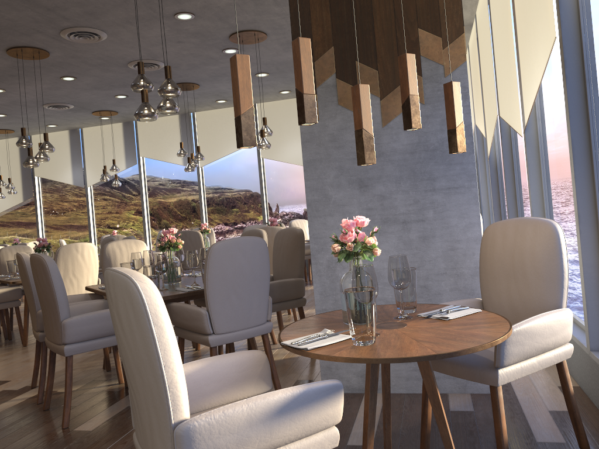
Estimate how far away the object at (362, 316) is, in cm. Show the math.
Opposite edges: (359, 286), (361, 346)
Real size ≈ 19.4 cm
Size in pixels = sqrt((361 - 359)^2 + (346 - 286)^2) = 60 px
Focal length ≈ 520 px
Depth = focal length * real size / size in pixels = 520 * 19.4 / 60 = 168.1 cm
